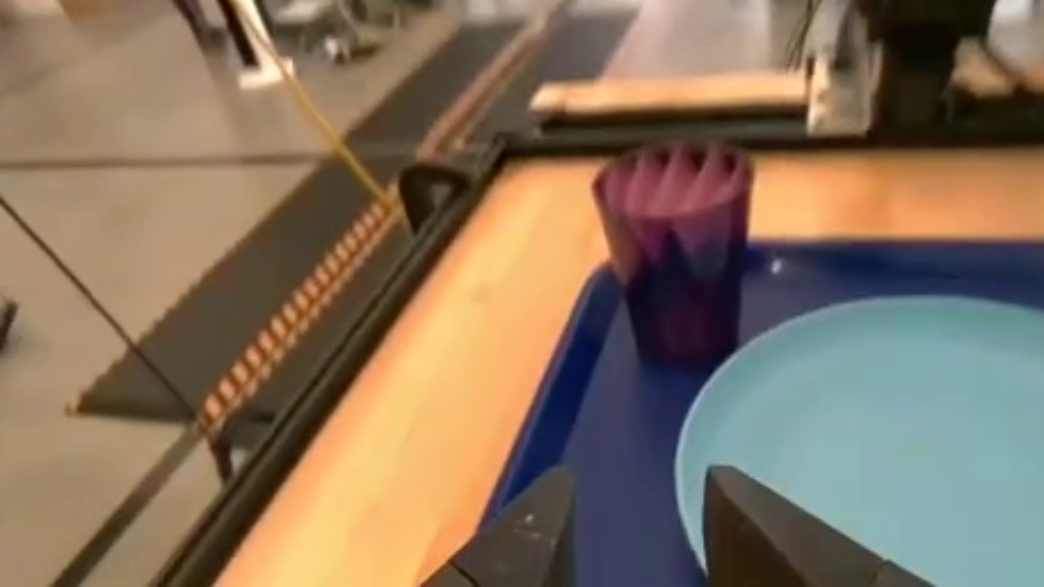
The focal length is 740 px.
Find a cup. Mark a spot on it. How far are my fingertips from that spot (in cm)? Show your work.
Where the fingertips would meet: at (641, 514), depth ~ 11.0 cm
Cup: at (675, 254), depth ~ 39.6 cm
Forward = object depth - fingertip depth = 39.6 - 11.0 = 28.6 cm
Right of the fingertips ~ 4.5 cm
Down from the fingertips ~ -8.9 cm
Straight-line distance = sqrt(forward**2 + right**2 + down**2) = sqrt(28.6**2 + 4.5**2 + (-8.9)**2) = 30.3 cm
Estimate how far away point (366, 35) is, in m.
3.925
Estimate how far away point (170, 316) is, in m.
2.240
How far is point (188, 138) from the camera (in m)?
3.362
